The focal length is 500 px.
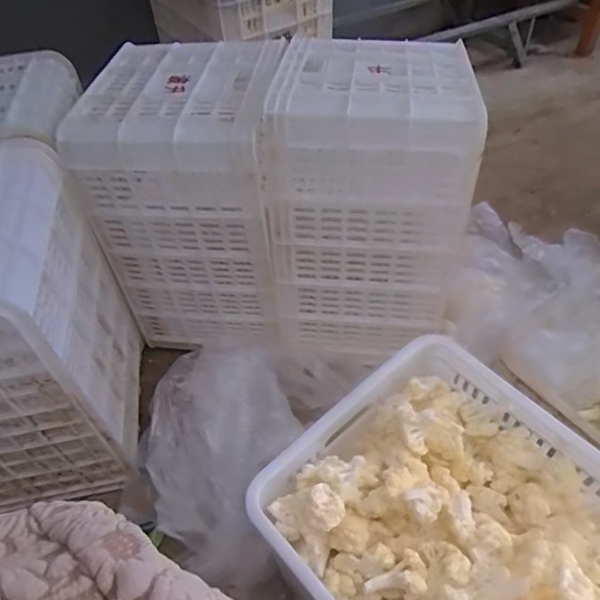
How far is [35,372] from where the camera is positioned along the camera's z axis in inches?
22.90

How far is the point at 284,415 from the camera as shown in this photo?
714mm

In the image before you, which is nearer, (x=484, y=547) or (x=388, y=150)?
(x=484, y=547)

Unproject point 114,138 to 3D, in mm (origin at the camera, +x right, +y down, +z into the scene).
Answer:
(-265, -231, 711)

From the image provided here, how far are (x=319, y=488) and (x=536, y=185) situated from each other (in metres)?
1.090

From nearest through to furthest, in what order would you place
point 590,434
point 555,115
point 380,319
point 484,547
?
point 484,547, point 590,434, point 380,319, point 555,115

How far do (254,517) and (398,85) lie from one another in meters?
0.592

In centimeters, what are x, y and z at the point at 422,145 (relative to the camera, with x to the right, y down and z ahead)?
(15.9, -19.9, 64.4)

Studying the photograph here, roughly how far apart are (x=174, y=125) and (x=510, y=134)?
109.0 cm

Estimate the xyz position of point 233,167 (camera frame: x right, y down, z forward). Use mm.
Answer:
(-94, -186, 701)

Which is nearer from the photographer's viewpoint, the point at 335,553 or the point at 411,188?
the point at 335,553

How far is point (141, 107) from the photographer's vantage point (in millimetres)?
739

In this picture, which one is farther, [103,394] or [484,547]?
[103,394]

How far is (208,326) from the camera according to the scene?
960 mm

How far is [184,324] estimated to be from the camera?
3.132ft

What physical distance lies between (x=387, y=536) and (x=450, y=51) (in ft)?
2.337

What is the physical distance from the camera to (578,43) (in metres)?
1.755

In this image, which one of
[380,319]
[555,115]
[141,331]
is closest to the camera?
[380,319]

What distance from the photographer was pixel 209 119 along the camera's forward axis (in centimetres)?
69.1

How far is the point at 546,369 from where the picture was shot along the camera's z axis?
674mm

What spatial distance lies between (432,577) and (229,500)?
312mm

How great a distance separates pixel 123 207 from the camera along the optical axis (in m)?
0.781

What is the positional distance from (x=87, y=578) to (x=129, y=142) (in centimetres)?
67.8
